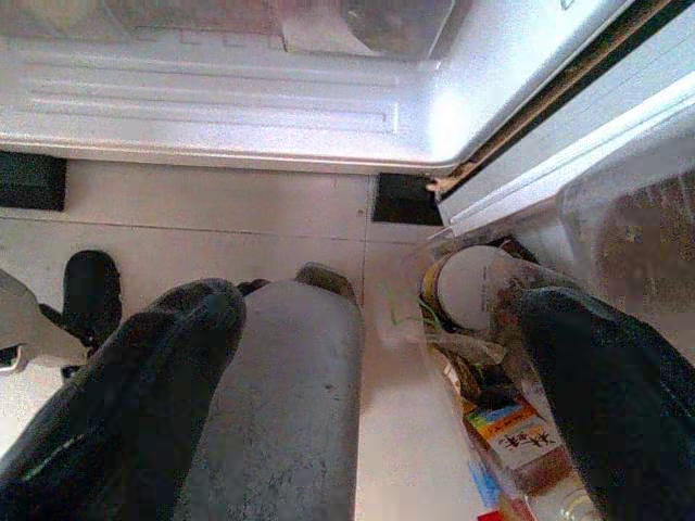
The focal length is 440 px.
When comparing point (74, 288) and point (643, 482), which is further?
point (74, 288)

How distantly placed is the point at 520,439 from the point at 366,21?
40.2 cm

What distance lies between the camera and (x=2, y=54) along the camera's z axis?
48.9 cm

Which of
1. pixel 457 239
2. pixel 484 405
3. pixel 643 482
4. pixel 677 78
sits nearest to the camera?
pixel 643 482

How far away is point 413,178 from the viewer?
21.26 inches

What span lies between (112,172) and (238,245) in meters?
0.195

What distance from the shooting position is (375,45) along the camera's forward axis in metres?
0.461

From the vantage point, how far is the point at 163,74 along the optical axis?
1.586ft

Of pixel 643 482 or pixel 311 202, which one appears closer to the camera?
pixel 643 482

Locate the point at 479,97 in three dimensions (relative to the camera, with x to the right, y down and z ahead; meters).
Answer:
(0.116, -0.141, 0.387)

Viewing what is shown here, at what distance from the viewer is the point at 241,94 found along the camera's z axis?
483 millimetres

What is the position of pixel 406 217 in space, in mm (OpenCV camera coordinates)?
(75, -50, 567)

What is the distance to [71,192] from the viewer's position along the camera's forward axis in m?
0.592

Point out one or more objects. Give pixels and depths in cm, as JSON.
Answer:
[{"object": "floor", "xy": [218, 218], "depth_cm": 59.1}]

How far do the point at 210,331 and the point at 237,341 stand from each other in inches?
0.79

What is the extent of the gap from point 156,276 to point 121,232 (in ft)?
0.250

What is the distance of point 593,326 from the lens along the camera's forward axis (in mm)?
78

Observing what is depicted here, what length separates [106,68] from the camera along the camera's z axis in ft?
1.593
